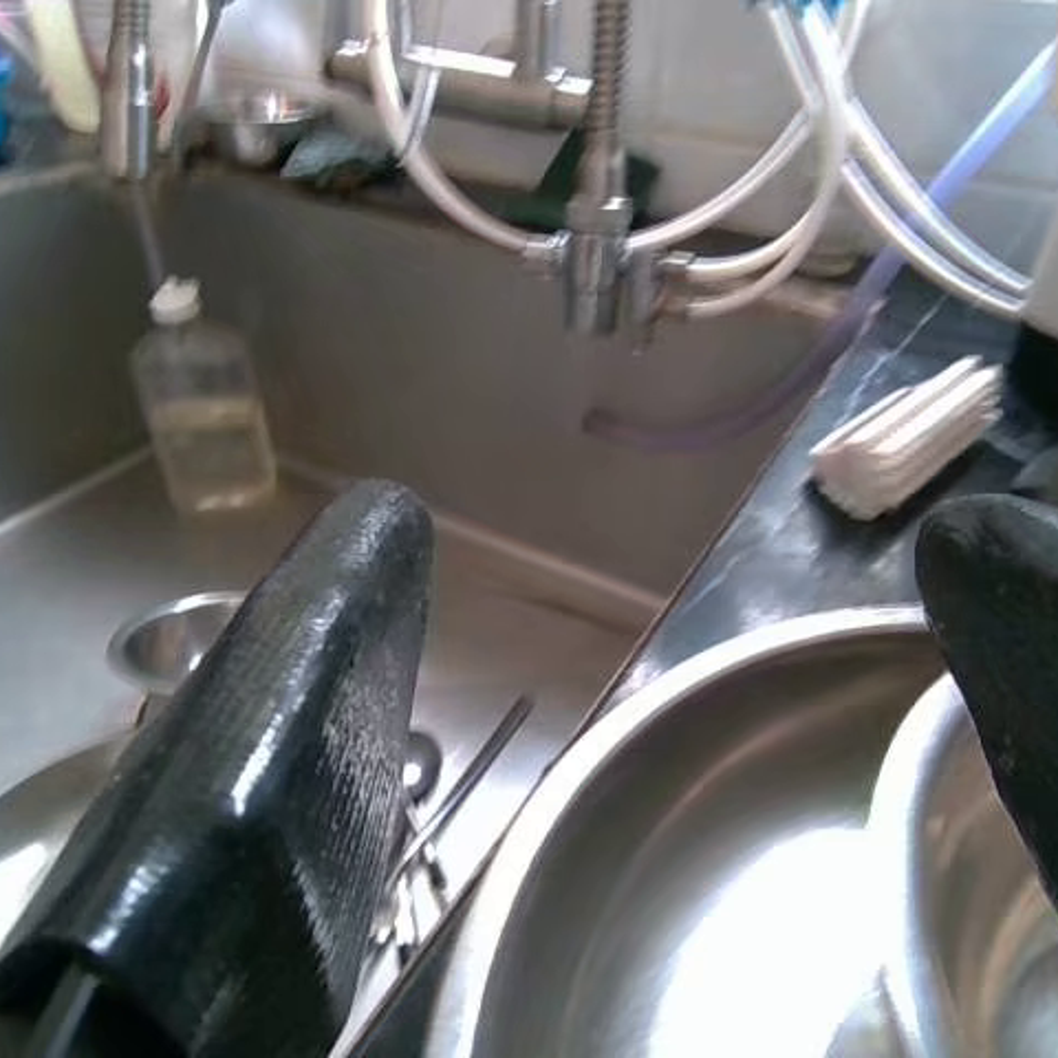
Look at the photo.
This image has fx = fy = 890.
the smaller bowl @ (x=256, y=126) width estimate (m) ... 0.07
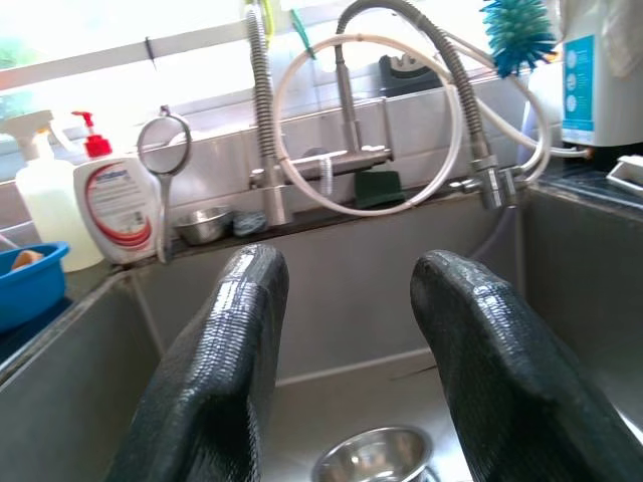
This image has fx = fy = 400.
the small steel bowl @ (x=204, y=226) width estimate (m) ... 0.07
